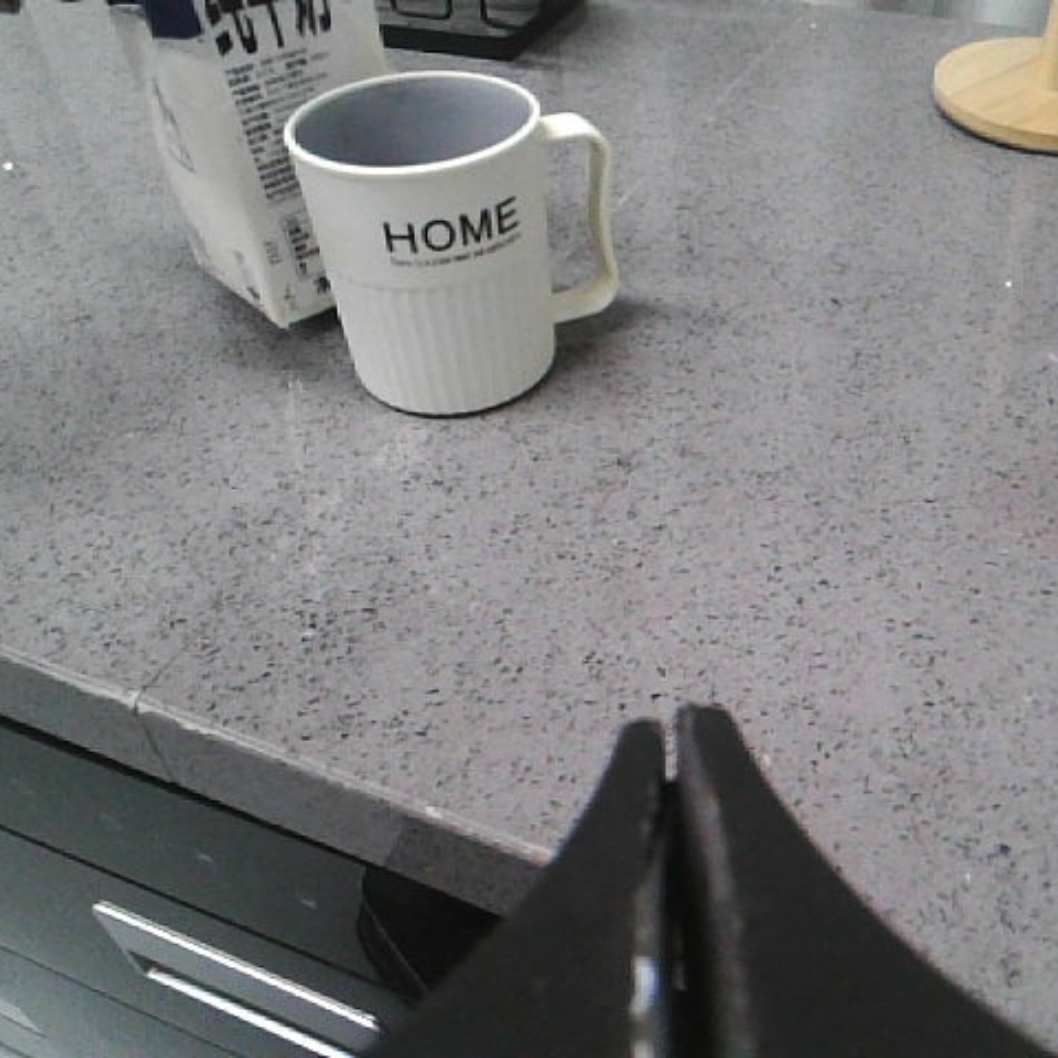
Operator: Before I pick it up, is the cup wider than 5 centimetres?
Robot: Yes
Operator: Need depth of the cup from the camera.
Robot: The scene depth at the cup is 34.2 centimetres.
